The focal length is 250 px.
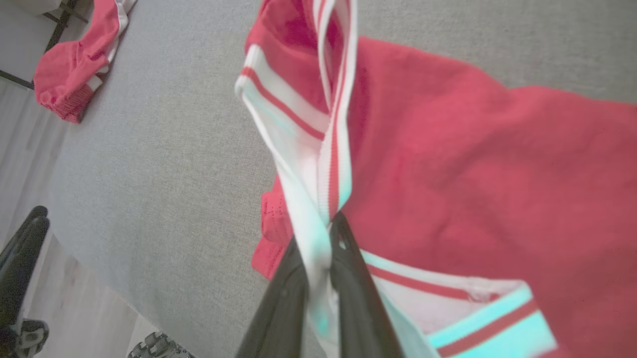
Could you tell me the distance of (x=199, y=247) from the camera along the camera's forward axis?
0.222 m

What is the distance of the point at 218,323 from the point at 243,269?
0.059 meters

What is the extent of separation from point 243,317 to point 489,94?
0.754ft

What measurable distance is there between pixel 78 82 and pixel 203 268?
342 mm

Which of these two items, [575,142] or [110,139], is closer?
[575,142]

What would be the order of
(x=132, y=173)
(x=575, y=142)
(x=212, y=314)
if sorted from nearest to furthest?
(x=575, y=142) → (x=212, y=314) → (x=132, y=173)

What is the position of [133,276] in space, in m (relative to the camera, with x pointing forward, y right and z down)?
(0.270, -0.208, 0.087)

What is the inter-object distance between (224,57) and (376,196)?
0.210 meters

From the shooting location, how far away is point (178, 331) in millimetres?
238

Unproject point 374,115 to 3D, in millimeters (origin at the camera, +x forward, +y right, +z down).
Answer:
(156, 36, -53)

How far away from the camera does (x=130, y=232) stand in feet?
0.900

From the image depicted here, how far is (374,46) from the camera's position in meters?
0.156

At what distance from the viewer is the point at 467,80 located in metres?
0.144

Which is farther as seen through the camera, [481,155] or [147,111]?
[147,111]

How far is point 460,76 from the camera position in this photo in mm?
146

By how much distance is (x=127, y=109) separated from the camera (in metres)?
0.309

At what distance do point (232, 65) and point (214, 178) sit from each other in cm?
11.2

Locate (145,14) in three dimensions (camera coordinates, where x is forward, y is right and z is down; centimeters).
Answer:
(35.3, -26.1, -27.8)

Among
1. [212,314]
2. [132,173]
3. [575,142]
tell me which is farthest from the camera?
[132,173]

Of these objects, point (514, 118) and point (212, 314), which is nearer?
point (514, 118)

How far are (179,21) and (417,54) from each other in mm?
308

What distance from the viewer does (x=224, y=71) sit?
0.781 feet

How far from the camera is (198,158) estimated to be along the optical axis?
0.766 feet
